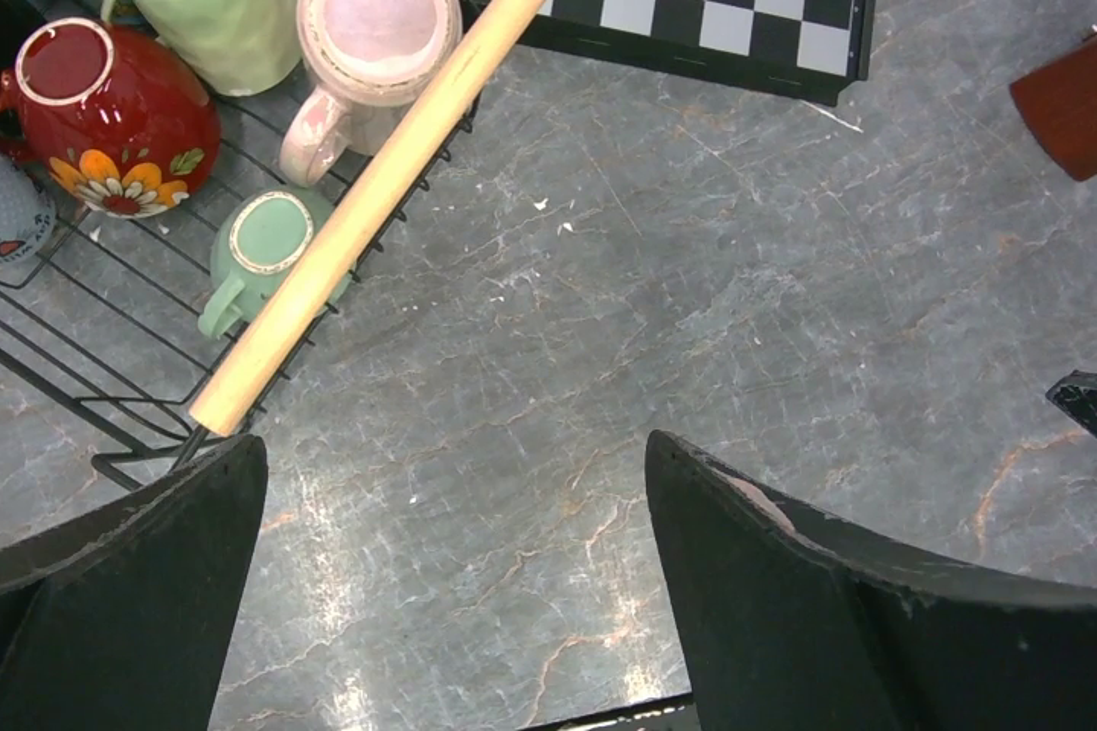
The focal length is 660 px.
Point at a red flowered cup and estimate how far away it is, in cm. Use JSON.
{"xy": [110, 114], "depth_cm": 36.2}
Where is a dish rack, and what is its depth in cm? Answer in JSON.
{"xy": [133, 328], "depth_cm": 45.0}
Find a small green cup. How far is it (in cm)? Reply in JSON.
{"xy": [262, 242], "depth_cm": 37.1}
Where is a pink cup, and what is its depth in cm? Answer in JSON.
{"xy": [363, 54], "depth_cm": 32.6}
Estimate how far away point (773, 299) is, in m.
0.48
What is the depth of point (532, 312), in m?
0.47
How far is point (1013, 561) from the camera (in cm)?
46.0
